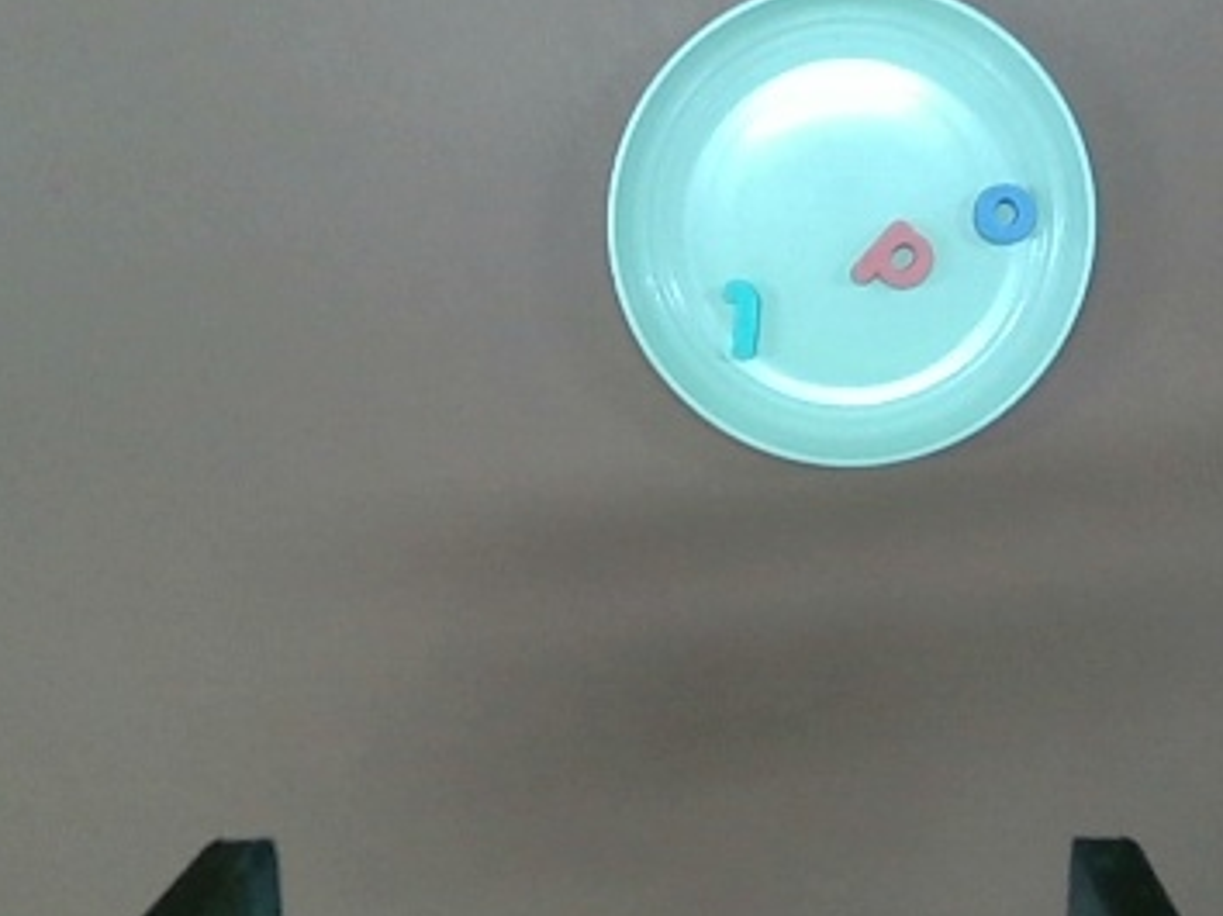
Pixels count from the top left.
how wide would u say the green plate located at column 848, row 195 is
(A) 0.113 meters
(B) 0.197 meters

(B) 0.197 meters

